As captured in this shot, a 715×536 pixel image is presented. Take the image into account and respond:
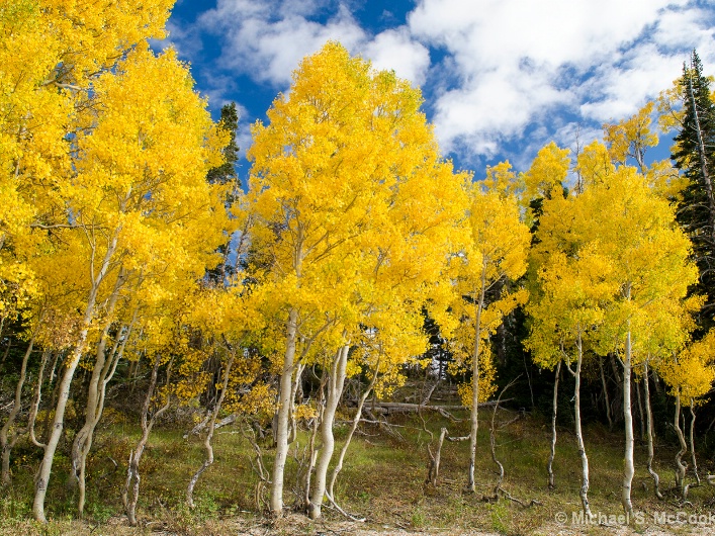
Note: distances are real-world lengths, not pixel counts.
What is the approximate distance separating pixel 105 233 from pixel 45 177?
1431mm

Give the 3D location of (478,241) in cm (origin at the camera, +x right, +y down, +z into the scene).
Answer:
(415, -92, 1491)

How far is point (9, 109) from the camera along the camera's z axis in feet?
22.5

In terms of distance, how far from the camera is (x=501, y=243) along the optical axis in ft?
47.4

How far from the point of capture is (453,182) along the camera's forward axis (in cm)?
1027

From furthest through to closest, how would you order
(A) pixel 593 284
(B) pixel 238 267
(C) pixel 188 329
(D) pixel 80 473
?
(B) pixel 238 267 > (A) pixel 593 284 > (C) pixel 188 329 > (D) pixel 80 473

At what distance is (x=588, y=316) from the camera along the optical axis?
38.3 feet

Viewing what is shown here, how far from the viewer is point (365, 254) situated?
31.2ft

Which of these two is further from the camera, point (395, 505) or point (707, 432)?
point (707, 432)

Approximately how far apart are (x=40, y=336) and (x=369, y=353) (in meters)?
6.95

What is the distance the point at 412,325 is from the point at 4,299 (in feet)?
25.9

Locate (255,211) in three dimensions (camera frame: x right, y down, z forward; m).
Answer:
(-2.45, -1.35, 10.38)

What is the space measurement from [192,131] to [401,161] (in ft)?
15.4

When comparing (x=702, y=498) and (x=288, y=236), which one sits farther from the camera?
(x=702, y=498)

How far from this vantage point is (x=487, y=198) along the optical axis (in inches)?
586

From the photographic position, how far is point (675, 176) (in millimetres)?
21388

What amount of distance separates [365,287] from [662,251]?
9.15 m

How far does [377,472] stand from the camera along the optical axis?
14.1m

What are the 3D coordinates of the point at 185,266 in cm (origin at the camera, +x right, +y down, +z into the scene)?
(-369, -3, 925)

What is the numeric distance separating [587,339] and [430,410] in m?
10.0

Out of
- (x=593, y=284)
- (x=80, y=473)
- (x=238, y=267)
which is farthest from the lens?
(x=238, y=267)

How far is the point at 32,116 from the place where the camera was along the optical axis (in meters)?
7.52

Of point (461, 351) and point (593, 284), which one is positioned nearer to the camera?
point (593, 284)
